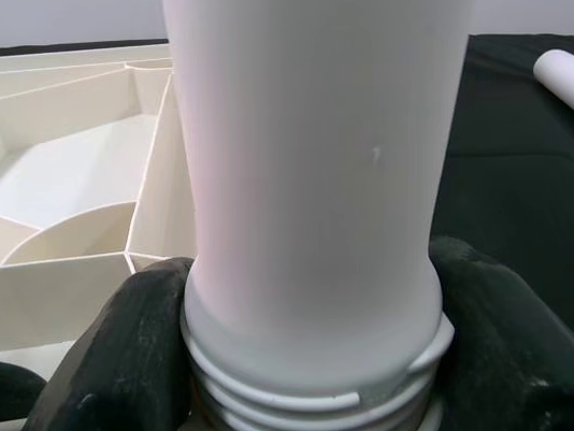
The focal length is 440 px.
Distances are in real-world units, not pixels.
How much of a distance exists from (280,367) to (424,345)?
0.071 feet

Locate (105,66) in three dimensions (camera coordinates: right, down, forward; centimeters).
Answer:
(-14.8, -12.2, 34.8)

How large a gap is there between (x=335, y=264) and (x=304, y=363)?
1.5 centimetres

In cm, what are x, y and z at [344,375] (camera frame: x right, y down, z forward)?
(0.8, 2.2, 6.0)

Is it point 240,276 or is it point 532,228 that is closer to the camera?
point 240,276

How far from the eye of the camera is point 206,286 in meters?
0.06

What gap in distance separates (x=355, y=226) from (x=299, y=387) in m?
0.02

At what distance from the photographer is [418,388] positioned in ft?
0.21

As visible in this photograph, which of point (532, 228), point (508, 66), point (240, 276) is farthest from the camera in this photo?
point (508, 66)

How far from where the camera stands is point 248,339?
0.06m

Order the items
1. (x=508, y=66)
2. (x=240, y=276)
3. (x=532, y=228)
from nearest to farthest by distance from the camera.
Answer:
(x=240, y=276), (x=532, y=228), (x=508, y=66)

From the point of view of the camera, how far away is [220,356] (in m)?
0.06

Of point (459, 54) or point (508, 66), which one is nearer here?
point (459, 54)

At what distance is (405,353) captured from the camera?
0.06 metres

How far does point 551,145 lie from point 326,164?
352 millimetres

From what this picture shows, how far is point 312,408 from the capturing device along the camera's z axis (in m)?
0.06

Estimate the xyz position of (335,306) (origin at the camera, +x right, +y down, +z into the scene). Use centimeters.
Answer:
(0.7, 1.3, 5.9)

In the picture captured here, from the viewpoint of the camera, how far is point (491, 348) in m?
0.06

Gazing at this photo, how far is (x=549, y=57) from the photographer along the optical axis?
1.369 ft

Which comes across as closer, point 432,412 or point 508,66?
point 432,412

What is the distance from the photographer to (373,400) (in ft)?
0.20
